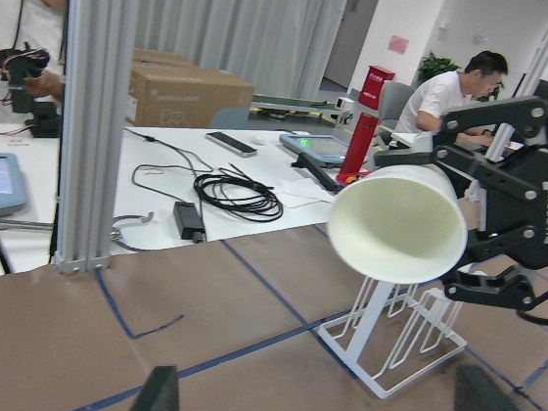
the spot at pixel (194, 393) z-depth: 47.6 centimeters
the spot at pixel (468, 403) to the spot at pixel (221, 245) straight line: 58.3 centimeters
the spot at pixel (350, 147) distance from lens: 110.6 centimeters
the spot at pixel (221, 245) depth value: 70.0 centimeters
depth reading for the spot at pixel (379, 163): 33.2 centimeters
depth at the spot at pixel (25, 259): 56.9 centimeters
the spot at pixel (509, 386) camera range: 61.3 centimeters
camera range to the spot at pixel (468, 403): 13.4 centimeters
